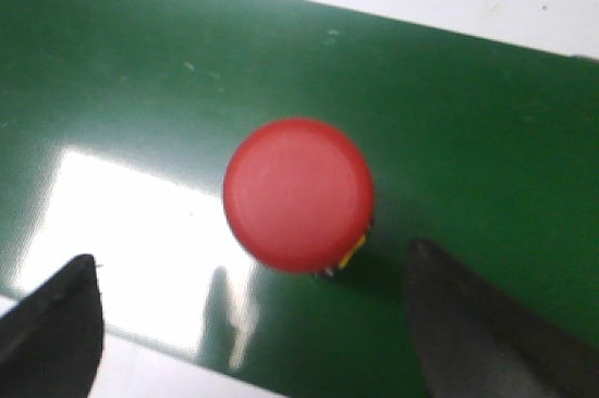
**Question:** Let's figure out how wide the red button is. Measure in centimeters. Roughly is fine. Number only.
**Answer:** 3

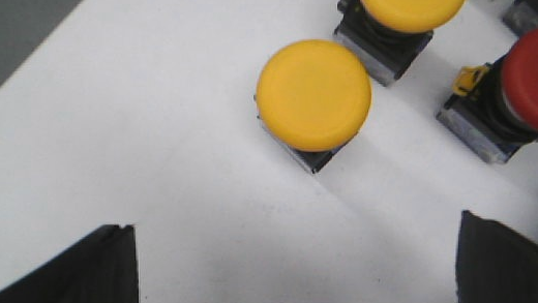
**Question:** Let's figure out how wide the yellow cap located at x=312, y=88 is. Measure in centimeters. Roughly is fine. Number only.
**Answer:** 4

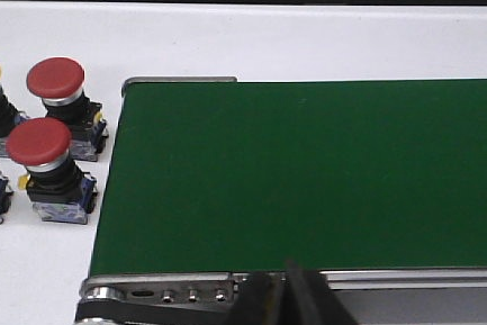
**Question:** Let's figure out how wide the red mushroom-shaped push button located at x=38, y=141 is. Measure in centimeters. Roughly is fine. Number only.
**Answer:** 4

